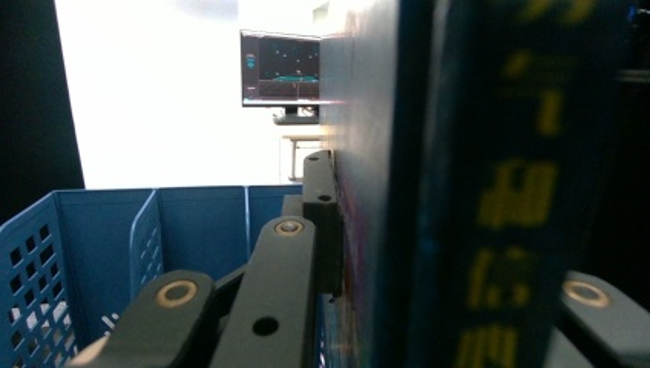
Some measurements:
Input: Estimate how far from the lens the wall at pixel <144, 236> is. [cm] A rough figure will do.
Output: 27 cm
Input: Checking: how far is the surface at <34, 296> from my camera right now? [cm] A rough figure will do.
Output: 26 cm
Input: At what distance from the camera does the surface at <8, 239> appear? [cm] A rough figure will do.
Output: 23 cm
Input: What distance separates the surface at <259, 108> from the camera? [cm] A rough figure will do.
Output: 174 cm
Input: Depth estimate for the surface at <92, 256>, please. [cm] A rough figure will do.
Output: 31 cm
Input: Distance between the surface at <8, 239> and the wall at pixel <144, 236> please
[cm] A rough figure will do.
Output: 8 cm
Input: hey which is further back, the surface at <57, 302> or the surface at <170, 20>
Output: the surface at <170, 20>
